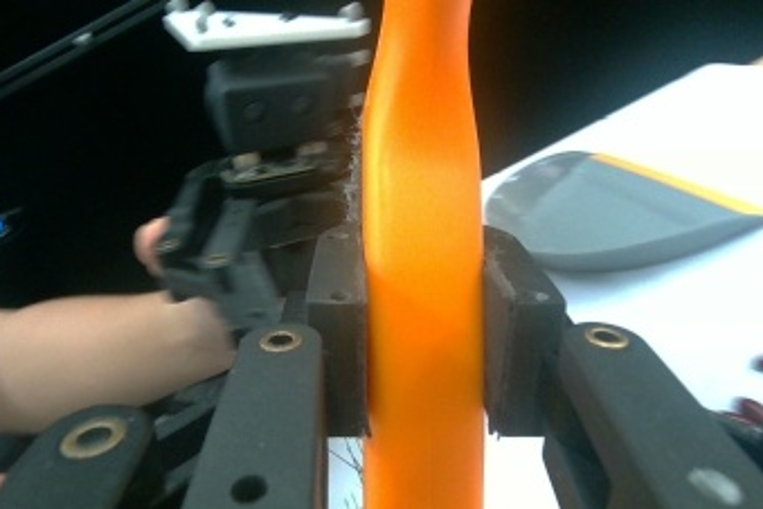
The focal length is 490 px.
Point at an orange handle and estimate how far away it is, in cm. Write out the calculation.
Pixel: (419, 145)
Endpoints: (367, 270), (480, 270)
Span in pixels = 480 - 367 = 113 px
Real span ≈ 1.9 cm
Depth = focal length · real span / span in pixels = 490 · 1.9 / 113 = 8.2 cm
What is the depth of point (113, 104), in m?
0.916
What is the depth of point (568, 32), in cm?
96.9
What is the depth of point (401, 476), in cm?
8.1
